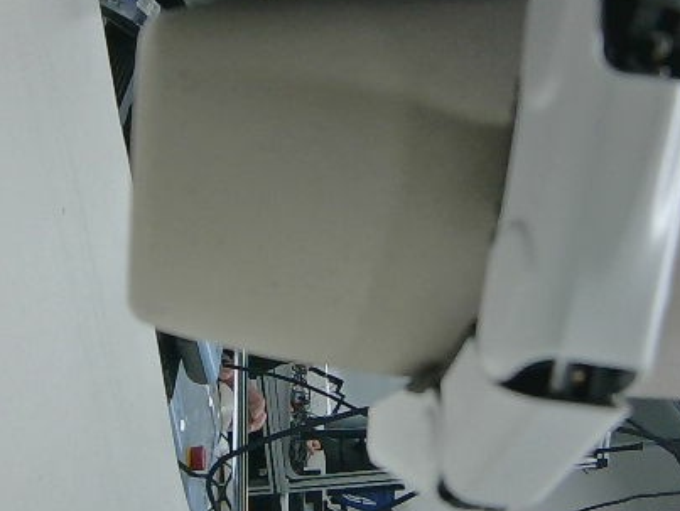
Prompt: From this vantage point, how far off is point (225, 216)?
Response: It's 9.7 cm away.

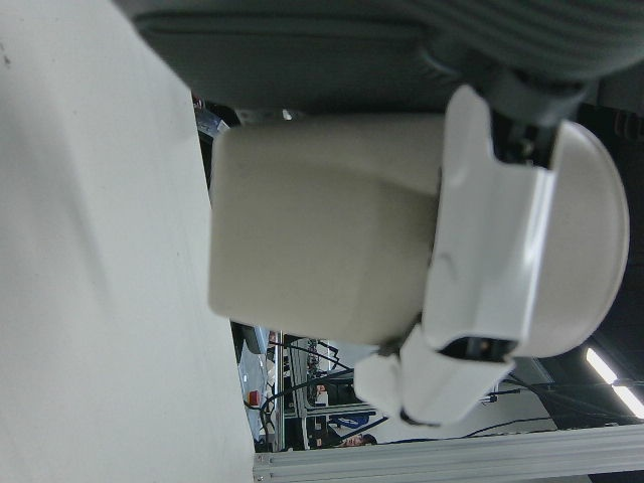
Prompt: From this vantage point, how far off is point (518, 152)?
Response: It's 7.3 cm away.

